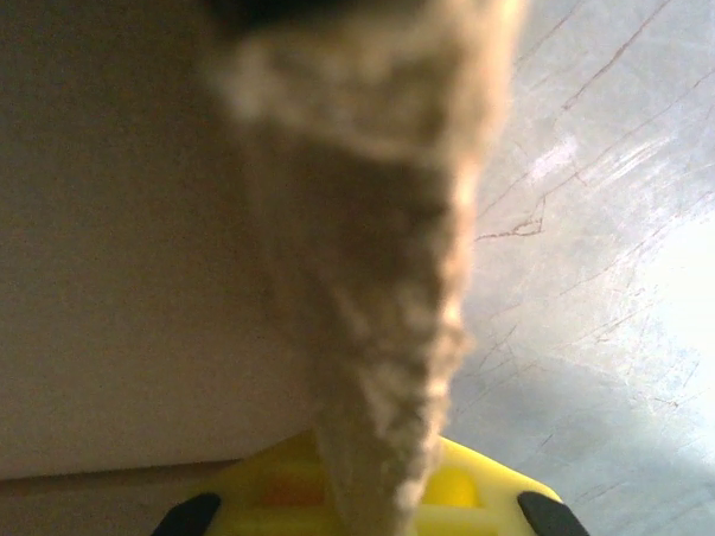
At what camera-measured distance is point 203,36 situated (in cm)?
8.8

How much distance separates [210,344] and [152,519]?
0.264ft

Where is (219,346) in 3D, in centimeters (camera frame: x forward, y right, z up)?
(12.9, -3.8, -2.2)

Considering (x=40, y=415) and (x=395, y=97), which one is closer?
(x=395, y=97)

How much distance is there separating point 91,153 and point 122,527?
13.6 cm

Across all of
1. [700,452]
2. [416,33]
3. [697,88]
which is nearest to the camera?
[416,33]

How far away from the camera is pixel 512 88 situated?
100mm

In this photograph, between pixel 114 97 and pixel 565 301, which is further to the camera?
pixel 565 301

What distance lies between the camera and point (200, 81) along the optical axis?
92 millimetres

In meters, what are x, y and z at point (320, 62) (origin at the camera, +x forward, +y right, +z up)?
(0.082, -0.007, 0.036)

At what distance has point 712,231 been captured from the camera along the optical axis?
0.412ft

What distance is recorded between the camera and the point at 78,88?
9.1 cm

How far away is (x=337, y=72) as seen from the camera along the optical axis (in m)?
0.083

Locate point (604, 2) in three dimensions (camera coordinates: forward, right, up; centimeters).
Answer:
(9.3, 5.0, 5.3)

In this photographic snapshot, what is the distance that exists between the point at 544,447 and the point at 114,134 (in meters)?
0.168

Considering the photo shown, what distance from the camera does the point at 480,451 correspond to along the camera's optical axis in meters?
0.166

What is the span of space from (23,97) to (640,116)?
13.2 cm

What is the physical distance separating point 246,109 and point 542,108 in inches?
2.53

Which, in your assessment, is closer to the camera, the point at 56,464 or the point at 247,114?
the point at 247,114

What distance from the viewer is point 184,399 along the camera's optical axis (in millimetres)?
138

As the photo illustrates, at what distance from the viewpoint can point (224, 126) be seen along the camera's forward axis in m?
0.097

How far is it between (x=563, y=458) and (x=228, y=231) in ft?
0.488

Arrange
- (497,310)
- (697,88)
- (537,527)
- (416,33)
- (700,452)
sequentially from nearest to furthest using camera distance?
1. (537,527)
2. (416,33)
3. (697,88)
4. (497,310)
5. (700,452)
